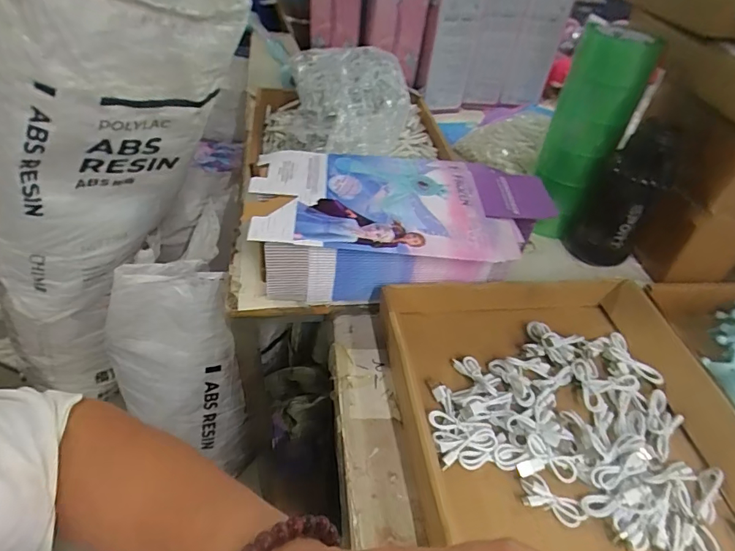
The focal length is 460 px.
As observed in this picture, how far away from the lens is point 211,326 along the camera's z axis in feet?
2.65

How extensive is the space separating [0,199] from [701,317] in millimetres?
1133

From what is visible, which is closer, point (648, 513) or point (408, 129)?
point (648, 513)

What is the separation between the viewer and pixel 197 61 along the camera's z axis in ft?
2.50

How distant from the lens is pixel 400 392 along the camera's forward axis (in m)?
0.55

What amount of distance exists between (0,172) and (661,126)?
1.00m

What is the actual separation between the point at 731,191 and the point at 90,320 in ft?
3.98

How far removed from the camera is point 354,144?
2.621 ft

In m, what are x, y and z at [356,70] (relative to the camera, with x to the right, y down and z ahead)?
(-0.021, -0.383, 0.865)

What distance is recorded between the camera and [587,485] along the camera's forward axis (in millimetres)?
486

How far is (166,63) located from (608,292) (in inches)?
29.88

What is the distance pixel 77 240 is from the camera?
86.4cm

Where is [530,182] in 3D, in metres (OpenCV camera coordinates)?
(0.247, -0.140, 0.699)

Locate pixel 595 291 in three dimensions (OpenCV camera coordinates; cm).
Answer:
(32.9, 2.3, 66.8)

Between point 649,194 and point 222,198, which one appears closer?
point 649,194

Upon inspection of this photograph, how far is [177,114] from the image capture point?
0.82m

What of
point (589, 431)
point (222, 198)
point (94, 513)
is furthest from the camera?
point (222, 198)

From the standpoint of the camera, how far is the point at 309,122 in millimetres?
852

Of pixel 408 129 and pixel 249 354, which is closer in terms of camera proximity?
pixel 249 354

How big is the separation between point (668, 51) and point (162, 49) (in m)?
0.76

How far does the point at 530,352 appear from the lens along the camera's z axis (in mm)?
602

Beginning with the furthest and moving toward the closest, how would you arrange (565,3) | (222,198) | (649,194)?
(565,3) → (222,198) → (649,194)

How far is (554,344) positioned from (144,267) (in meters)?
0.65
